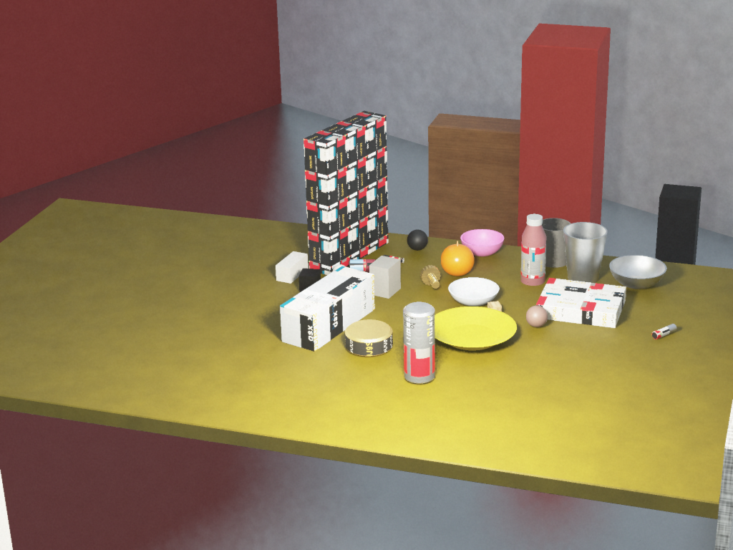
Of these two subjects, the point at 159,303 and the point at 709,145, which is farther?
the point at 709,145

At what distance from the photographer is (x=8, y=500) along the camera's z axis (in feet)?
12.476

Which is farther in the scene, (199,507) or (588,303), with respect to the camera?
(199,507)

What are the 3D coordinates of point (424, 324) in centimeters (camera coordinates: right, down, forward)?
(9.6, 8.3, 238.5)

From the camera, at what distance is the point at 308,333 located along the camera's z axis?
254.2 cm

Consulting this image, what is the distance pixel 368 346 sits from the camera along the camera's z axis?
99.03 inches

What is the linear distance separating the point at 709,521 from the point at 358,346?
1.514m

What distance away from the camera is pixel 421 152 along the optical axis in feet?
20.021

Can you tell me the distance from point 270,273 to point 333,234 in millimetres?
154

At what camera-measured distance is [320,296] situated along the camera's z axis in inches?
101.78

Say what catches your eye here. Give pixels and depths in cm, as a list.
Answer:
- block (291,267): 279.9 cm
- can (369,338): 251.8 cm

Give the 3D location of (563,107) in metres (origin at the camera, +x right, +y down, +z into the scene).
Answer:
(0.614, -0.523, 4.471)

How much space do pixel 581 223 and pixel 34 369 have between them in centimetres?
107.1

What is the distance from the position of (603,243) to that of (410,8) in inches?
134.15

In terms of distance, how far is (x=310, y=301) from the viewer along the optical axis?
2568 millimetres

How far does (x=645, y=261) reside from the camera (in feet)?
9.179

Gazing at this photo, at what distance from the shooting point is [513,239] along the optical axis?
188.13 inches

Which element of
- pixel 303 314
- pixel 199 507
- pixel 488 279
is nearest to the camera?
pixel 303 314
